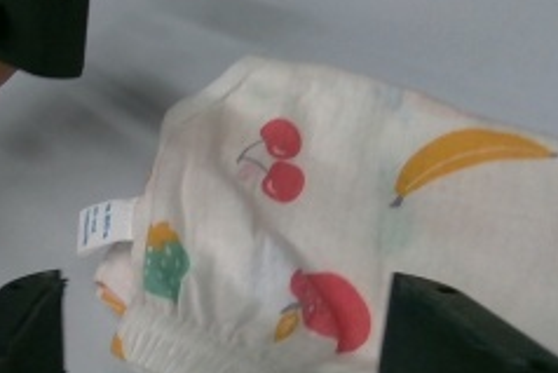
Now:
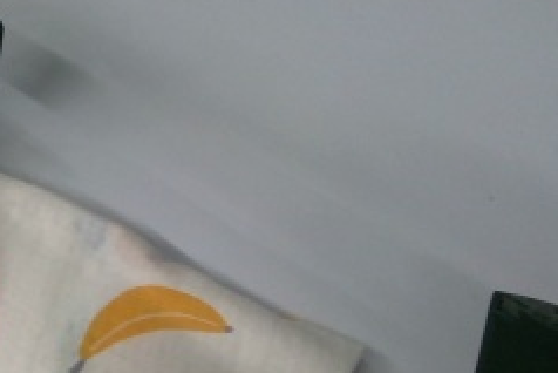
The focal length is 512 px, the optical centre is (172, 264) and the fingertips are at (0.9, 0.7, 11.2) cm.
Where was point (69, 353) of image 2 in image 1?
[387, 192]
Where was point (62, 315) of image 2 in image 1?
[373, 164]
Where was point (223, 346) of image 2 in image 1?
[551, 168]
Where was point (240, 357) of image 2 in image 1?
out of view
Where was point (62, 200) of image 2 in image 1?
[354, 74]
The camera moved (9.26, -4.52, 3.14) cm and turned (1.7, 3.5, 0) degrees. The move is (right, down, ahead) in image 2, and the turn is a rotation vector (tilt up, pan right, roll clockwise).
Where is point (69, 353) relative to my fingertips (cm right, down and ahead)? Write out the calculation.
Match in image 1: (387, 192)
Lens distortion: small
Corrected for the turn = (387, 192) rotated by (-1.7, -3.5, 0) degrees = (350, 209)
Parallax in x = 350 - 69 = 281 px
Pixels from centre = 350 - 172 = 178 px
Depth = (focal length * move right - pixels from centre * move ahead) / parallax = (512 * 9.26 - 178 * 3.14) / 281 = (4741.12 - 558.92) / 281 = 4182.2 / 281 = 14.9 cm
Right of the camera = (x - centre x) * depth / focal length = (69 - 172) * 14.9 / 512 = -3.0 cm
Down from the camera = (y - centre y) * depth / focal length = (353 - 264) * 14.9 / 512 = 2.6 cm
From the fingertips = (right, down, depth) - fingertips = (-3.0, 2.6, 14.9) - (0.9, 0.7, 11.2) = (-3.9, 1.9, 3.7) cm
Between the fingers? no
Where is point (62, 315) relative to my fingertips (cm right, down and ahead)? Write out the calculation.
Match in image 1: (373, 164)
Lens distortion: small
Corrected for the turn = (373, 164) rotated by (-1.7, -3.5, 0) degrees = (337, 182)
Parallax in x = 337 - 62 = 275 px
Pixels from centre = 337 - 172 = 165 px
Depth = (focal length * move right - pixels from centre * move ahead) / parallax = (512 * 9.26 - 165 * 3.14) / 275 = (4741.12 - 518.1) / 275 = 4223.02 / 275 = 15.4 cm
Right of the camera = (x - centre x) * depth / focal length = (62 - 172) * 15.4 / 512 = -3.3 cm
Down from the camera = (y - centre y) * depth / focal length = (315 - 264) * 15.4 / 512 = 1.5 cm
From the fingertips = (right, down, depth) - fingertips = (-3.3, 1.5, 15.4) - (0.9, 0.7, 11.2) = (-4.2, 0.8, 4.2) cm
Between the fingers? no
